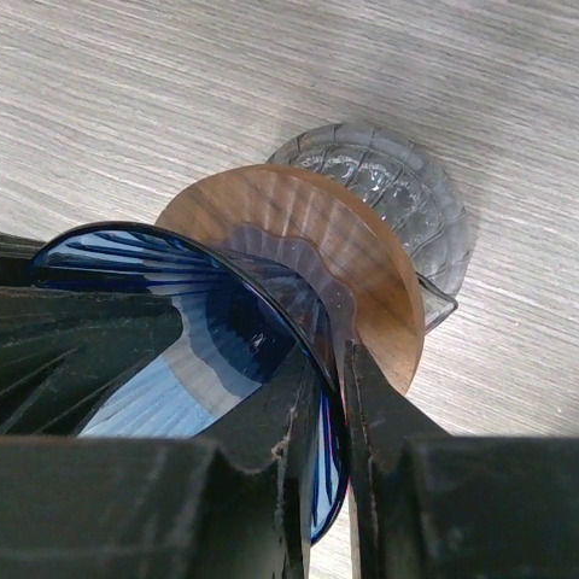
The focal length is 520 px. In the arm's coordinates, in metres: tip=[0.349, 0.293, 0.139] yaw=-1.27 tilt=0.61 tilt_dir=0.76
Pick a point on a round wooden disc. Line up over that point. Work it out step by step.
Round wooden disc: pixel (273, 211)
Where the gripper would land: (410, 245)
Gap right in the image ≈ -0.022 m
Gap up in the image ≈ 0.036 m
Image right, in the arm's axes = (cos(yaw), sin(yaw)) = (cos(-1.27), sin(-1.27)) = (0.296, -0.955)
Image up, in the arm's axes = (-sin(yaw), cos(yaw)) = (0.955, 0.296)
Move = gap right * image right + gap up * image up = -0.022 * (0.296, -0.955) + 0.036 * (0.955, 0.296) = (0.028, 0.032) m
Target = tip + move = (0.349, 0.293) + (0.028, 0.032) = (0.377, 0.325) m
Length of the move = sqrt(0.028^2 + 0.032^2) = 0.043 m
Lined up before moving (within 0.02 m)? 0.043 >= 0.02, so no
